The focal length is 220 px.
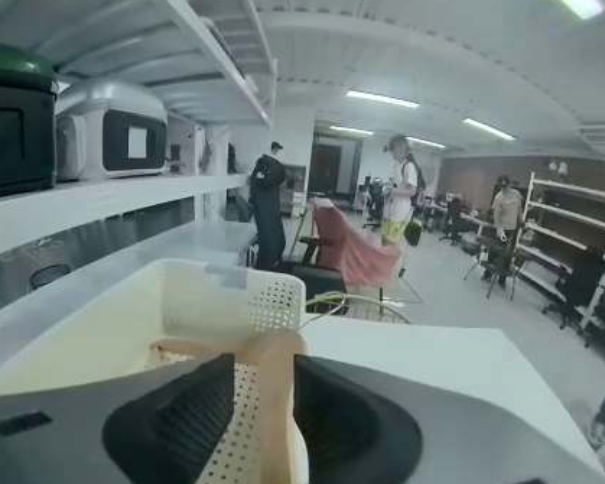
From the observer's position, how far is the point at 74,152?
0.954 feet

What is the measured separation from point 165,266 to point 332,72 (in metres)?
4.129

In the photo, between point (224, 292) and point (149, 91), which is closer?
point (224, 292)

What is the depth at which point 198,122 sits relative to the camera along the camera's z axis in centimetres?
148.7

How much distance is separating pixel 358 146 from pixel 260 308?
529.1 centimetres

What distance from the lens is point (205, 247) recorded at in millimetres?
1150

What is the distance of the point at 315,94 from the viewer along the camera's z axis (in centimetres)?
405.7

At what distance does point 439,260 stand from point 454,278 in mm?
706

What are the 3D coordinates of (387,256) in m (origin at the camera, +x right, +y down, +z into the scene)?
(0.677, 0.111, 1.704)

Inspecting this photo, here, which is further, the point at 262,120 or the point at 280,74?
the point at 280,74

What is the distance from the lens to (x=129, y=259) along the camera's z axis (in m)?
0.834

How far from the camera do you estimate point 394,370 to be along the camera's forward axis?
34.7 cm

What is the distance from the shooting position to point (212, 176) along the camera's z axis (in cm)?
63.9

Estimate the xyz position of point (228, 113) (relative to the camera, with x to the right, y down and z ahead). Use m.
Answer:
(-0.443, -0.822, 1.216)

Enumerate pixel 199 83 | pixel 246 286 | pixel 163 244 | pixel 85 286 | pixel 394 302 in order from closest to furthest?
1. pixel 246 286
2. pixel 85 286
3. pixel 199 83
4. pixel 163 244
5. pixel 394 302

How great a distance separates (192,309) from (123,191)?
0.755ft

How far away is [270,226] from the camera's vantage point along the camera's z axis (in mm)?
1156

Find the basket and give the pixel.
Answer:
(201, 296)
